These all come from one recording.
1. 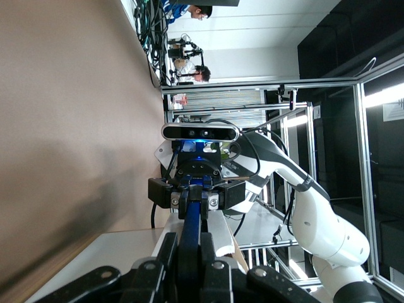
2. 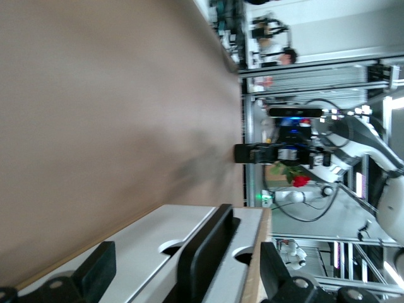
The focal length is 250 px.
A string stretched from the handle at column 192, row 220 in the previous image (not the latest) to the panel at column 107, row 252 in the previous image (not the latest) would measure 17 cm.
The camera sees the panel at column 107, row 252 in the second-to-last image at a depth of 29 cm.
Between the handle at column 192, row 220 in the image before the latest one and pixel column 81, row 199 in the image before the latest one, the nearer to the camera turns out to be the handle at column 192, row 220 in the image before the latest one.
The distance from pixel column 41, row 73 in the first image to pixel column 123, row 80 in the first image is 36 cm.
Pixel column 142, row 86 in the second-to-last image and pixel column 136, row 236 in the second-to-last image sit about 63 cm from each other.
